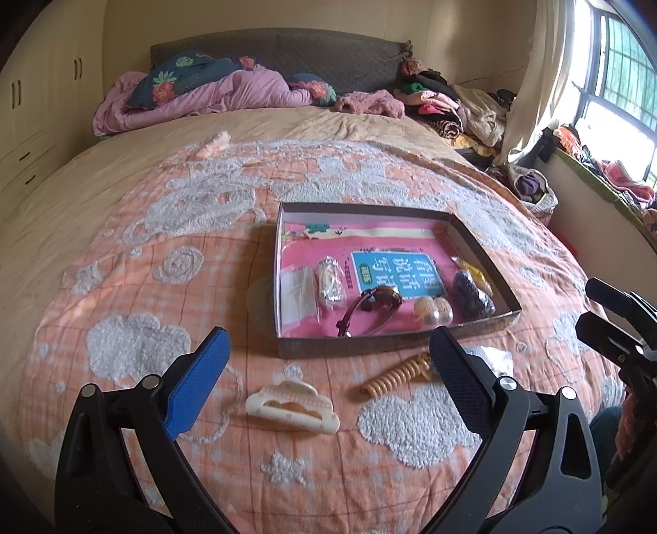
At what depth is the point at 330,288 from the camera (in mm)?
272

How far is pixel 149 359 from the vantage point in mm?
199

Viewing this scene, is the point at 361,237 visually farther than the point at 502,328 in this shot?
Yes

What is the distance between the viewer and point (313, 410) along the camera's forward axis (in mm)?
178

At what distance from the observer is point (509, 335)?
0.890 ft

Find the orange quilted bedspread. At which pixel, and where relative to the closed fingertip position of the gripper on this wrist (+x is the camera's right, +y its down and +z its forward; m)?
(123, 288), offset (-0.276, 0.001, 0.129)

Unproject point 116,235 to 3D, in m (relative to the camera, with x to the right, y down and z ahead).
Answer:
(-0.373, -0.047, 0.329)

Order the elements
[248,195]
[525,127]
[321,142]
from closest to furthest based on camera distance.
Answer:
[248,195]
[321,142]
[525,127]

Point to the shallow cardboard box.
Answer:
[283,230]

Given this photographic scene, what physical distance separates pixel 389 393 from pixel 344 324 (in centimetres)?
8.2

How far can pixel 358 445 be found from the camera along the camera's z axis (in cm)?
17.8

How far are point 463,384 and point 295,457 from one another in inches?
6.60

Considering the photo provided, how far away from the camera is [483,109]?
4.284 ft

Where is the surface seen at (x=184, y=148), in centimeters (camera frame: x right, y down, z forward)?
(-42.9, -33.9, 61.6)

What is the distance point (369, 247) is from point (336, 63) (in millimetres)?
1895

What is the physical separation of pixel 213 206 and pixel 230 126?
693 millimetres

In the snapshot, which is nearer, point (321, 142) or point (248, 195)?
point (248, 195)

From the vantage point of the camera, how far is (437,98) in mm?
1324

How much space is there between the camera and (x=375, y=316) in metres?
0.279
